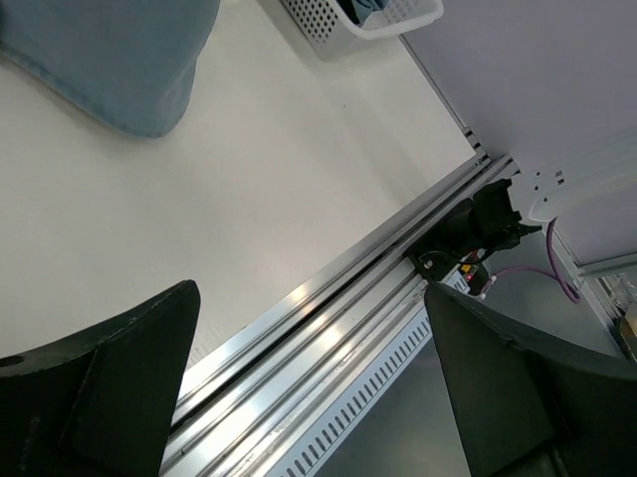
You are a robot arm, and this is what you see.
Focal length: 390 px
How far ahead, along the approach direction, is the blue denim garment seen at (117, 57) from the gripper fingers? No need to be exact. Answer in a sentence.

Depth-wise, along the approach, the blue denim garment seen at (117, 57) lies in front of the fingers by 25 centimeters.

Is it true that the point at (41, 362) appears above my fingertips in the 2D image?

No.

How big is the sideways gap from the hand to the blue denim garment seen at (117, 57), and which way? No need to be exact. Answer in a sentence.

The side-to-side move that centers the gripper on the blue denim garment seen at (117, 57) is 17 centimeters to the left.

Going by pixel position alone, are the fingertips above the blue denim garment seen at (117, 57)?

No.

